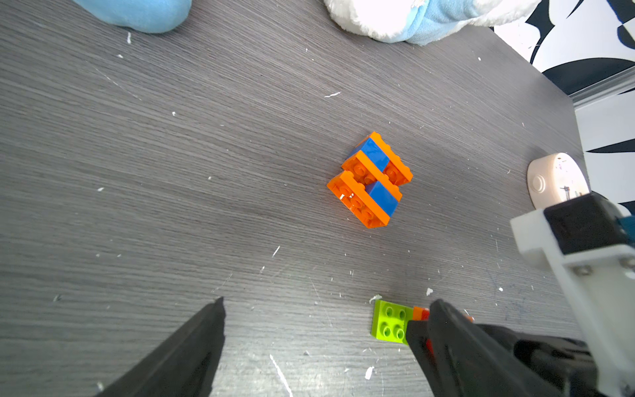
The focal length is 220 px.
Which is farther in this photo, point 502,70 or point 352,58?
point 502,70

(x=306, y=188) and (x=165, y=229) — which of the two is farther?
(x=306, y=188)

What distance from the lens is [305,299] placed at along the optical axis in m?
0.197

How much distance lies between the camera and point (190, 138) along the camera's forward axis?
18.5cm

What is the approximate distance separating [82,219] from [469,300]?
38.8cm

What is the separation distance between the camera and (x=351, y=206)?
23.1 centimetres

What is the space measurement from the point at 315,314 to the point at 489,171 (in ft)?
1.157

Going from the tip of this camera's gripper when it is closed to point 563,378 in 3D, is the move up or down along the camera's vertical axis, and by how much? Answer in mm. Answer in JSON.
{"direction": "down", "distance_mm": 24}

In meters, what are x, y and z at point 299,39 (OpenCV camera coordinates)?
(-0.025, -0.166, 0.257)

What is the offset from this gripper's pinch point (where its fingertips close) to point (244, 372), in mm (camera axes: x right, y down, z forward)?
(-58, 76, 71)

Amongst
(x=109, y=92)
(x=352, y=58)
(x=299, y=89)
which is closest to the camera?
(x=109, y=92)

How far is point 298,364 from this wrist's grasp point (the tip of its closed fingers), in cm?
12.3

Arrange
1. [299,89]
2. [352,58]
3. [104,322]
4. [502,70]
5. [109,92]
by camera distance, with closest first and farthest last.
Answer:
[104,322], [109,92], [299,89], [352,58], [502,70]

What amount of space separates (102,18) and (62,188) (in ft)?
0.390

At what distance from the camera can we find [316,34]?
0.268m

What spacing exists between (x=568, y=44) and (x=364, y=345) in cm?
79.5

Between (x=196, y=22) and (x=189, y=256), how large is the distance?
0.200 metres

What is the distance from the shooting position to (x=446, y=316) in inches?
3.38

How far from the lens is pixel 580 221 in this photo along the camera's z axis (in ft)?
0.390

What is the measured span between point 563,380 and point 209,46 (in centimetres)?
31.4

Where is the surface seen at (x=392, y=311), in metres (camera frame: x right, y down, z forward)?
(0.070, 0.109, 0.216)

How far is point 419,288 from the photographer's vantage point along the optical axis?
0.829 ft

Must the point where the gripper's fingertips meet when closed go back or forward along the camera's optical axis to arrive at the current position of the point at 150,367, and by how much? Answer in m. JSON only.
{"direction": "back", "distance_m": 0.033}

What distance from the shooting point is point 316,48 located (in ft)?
0.866

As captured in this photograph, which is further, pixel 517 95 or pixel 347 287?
pixel 517 95

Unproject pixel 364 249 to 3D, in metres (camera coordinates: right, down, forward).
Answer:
(0.046, 0.057, 0.234)

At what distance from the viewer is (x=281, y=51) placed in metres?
0.242
